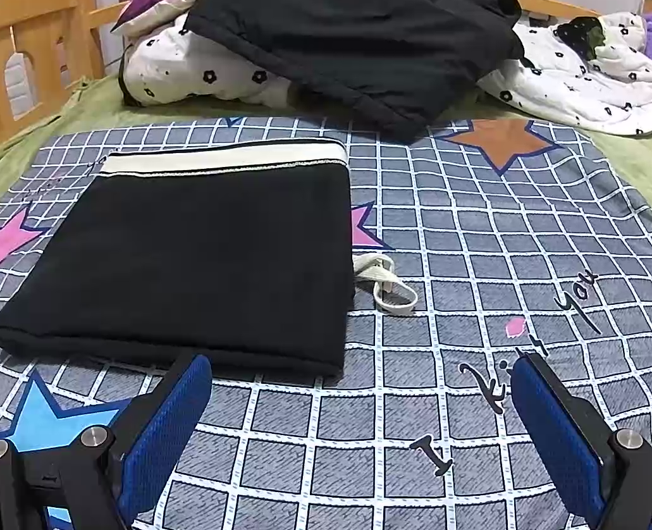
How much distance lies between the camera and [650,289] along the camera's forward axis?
0.29m

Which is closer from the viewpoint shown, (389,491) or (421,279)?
(389,491)

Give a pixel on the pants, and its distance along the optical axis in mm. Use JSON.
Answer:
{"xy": [190, 266], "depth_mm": 297}

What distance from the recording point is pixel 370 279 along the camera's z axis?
0.32 meters

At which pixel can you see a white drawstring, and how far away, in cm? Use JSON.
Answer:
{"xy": [386, 289], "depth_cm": 31.6}

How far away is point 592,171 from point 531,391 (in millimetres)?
482

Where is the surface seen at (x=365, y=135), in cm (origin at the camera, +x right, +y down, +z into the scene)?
(5.7, -19.3, 55.4)

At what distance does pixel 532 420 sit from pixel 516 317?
0.23 metres

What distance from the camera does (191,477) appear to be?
20.3cm

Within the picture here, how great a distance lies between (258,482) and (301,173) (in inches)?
10.58

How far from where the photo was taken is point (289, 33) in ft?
1.72

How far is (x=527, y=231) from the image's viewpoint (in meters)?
0.38

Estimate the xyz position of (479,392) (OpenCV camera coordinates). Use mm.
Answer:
(104, 89, 243)

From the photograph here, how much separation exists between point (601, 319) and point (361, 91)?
0.43 m

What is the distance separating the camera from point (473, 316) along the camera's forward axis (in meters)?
0.30

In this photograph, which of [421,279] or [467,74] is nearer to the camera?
[421,279]

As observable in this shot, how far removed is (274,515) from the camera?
18.6 centimetres

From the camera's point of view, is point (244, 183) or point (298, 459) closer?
point (298, 459)

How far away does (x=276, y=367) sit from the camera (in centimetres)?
25.4
